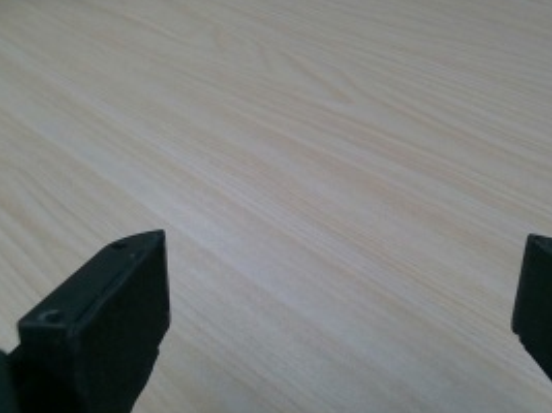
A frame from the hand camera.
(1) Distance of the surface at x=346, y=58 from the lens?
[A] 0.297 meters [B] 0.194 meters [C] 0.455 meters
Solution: A
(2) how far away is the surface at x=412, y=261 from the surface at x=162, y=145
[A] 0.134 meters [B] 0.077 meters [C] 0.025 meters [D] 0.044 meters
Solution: A
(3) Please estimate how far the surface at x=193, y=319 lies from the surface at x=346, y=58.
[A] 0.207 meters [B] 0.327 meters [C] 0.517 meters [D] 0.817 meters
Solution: A
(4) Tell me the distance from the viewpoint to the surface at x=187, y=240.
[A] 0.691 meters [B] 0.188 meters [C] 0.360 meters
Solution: B
